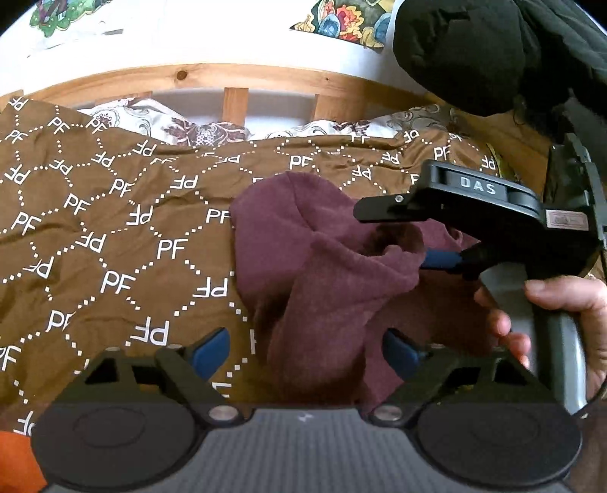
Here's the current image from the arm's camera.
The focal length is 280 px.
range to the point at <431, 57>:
12.0 inches
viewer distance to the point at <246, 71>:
16.9 inches
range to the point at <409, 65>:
13.6 inches
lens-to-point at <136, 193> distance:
12.2 inches
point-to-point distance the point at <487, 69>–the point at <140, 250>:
20.9 inches
